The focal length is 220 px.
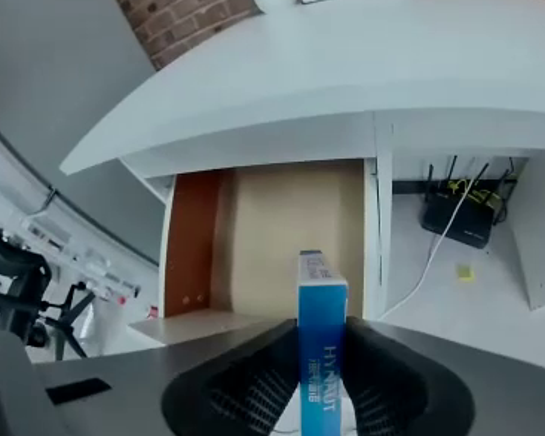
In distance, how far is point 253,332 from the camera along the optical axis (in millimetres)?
97

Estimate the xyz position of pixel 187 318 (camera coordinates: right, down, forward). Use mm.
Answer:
(-130, 148, 324)

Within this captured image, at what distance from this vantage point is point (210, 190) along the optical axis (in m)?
0.398

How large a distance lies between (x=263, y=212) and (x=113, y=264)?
0.671m

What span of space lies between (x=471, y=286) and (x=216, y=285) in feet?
2.629

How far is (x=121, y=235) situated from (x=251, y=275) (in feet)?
1.573

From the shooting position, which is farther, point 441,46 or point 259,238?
point 259,238

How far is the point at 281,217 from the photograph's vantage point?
1.227ft

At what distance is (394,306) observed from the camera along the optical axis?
26.22 inches

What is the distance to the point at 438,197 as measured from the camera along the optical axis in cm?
74.4

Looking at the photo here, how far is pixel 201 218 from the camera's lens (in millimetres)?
384

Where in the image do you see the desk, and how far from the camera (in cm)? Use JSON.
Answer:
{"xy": [435, 49], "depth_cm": 9.9}

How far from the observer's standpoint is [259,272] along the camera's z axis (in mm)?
376

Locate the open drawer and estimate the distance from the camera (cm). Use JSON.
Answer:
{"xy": [278, 226], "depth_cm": 37.4}

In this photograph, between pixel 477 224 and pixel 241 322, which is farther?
pixel 477 224

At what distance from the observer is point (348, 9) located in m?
0.239

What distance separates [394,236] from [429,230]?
0.479ft

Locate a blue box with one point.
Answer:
[321,281]

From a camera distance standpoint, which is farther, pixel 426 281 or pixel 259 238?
pixel 426 281

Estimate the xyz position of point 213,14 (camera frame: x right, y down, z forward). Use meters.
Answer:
(-0.208, -0.608, 0.545)
